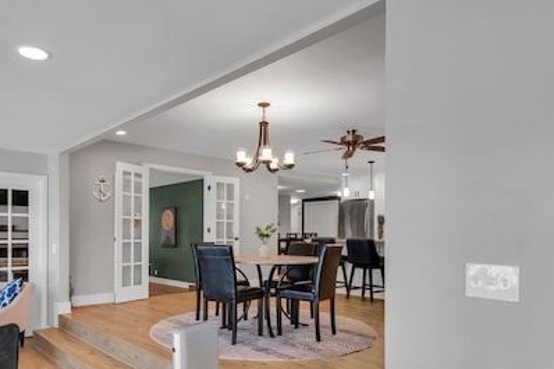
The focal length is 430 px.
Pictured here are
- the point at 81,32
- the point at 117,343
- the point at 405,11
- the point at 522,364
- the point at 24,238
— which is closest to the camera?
the point at 522,364

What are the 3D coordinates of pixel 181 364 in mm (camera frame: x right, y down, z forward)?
(-170, 319, 712)

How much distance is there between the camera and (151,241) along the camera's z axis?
9.54 m

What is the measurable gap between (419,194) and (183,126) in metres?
3.77

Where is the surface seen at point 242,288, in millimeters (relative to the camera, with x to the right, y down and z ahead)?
(-337, 1008, 3987)

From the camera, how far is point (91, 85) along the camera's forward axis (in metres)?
3.00

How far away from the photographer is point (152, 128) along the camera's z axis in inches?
203

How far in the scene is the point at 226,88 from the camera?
151 inches

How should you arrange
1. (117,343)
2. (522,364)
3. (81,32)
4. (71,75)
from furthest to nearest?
(117,343) > (71,75) > (81,32) > (522,364)

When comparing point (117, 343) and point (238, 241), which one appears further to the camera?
point (238, 241)

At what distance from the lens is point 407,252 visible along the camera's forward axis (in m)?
1.79

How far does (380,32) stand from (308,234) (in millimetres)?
9644

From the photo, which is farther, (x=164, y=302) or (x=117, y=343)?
(x=164, y=302)

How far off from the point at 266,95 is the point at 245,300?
1906mm

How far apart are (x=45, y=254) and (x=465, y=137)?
510 cm

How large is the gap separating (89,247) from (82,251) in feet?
0.35

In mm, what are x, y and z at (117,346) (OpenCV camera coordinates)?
(-1487, 1501, 3698)

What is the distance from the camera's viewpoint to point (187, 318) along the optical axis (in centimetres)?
472

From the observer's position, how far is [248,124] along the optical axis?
509 centimetres

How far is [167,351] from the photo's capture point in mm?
3396

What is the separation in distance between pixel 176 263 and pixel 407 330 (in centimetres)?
736

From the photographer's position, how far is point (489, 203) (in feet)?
5.27

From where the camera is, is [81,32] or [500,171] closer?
[500,171]
